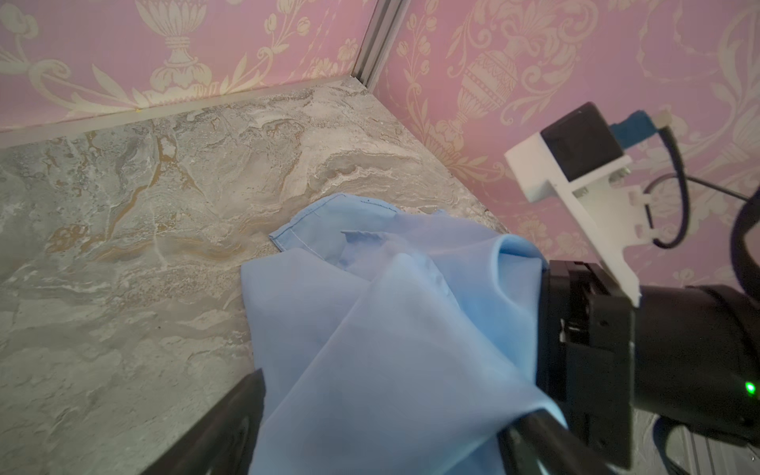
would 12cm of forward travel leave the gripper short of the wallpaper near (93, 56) yes
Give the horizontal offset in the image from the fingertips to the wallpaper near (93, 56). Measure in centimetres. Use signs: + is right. -24.6
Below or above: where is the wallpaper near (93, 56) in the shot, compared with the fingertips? above
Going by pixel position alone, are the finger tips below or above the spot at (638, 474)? above
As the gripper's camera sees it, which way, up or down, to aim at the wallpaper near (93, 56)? up
